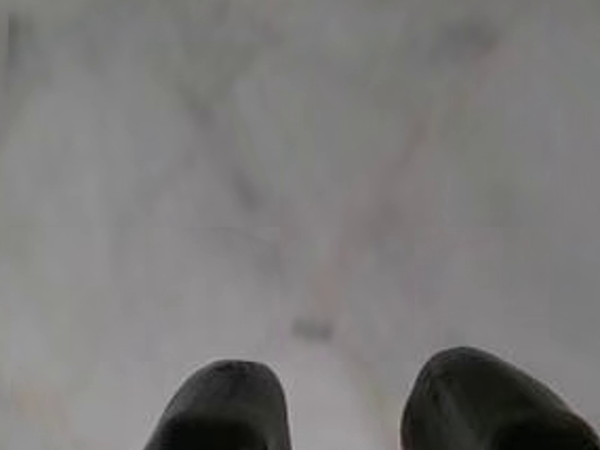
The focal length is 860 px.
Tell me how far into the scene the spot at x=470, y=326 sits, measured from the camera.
66cm.
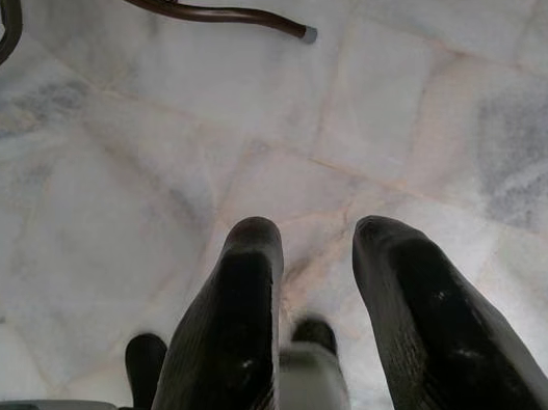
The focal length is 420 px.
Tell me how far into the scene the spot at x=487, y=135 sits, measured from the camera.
66cm.
